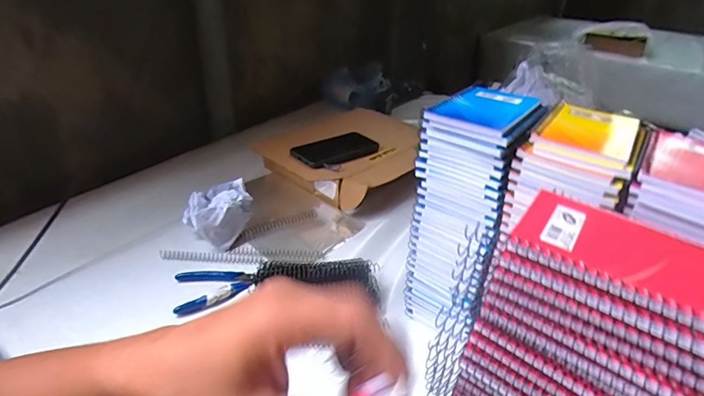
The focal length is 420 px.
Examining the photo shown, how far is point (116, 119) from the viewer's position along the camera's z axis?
33.79 inches

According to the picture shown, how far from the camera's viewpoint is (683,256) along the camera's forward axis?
10.00 inches

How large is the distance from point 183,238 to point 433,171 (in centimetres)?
41.5

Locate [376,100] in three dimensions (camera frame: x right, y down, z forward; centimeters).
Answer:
(6.7, -26.2, 112.5)

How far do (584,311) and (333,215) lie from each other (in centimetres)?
54.4

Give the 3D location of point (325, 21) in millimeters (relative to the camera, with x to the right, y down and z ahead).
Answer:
(-78, -521, 1236)

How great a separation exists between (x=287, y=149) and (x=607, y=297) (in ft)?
2.07

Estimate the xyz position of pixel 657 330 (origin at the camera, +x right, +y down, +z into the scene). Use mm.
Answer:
(160, 69, 219)

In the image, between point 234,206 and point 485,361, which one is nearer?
point 485,361

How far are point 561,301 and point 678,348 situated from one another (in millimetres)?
58

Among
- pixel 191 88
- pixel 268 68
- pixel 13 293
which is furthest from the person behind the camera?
pixel 268 68

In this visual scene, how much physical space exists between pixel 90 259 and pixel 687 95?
2.34 m

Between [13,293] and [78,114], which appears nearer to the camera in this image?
[13,293]

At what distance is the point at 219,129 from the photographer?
1.11 metres

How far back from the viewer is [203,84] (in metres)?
1.01

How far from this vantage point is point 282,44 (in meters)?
1.12

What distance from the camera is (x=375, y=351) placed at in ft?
0.58

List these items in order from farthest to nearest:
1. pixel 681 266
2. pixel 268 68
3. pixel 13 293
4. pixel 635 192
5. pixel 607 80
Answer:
pixel 607 80 → pixel 268 68 → pixel 13 293 → pixel 635 192 → pixel 681 266

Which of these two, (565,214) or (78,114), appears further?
(78,114)

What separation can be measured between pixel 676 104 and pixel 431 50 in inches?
45.25

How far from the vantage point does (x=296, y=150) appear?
0.79 metres

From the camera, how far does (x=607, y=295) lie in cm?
23.1

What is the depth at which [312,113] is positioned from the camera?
46.59 inches
